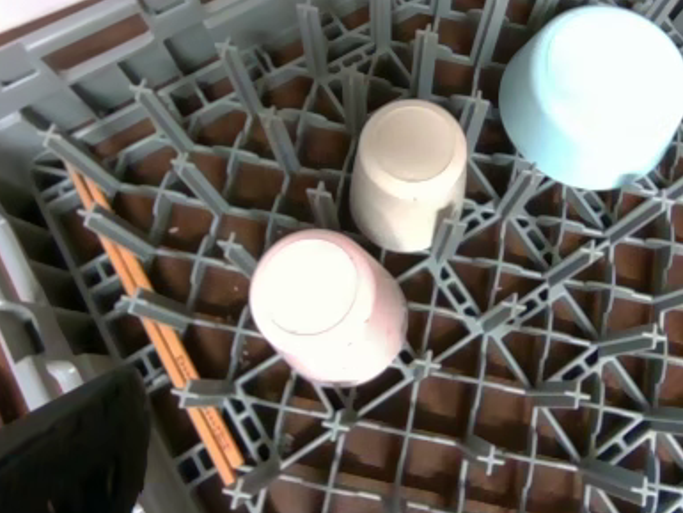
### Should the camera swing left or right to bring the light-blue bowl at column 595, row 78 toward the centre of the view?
right

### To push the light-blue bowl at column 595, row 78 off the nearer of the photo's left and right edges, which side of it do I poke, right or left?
left

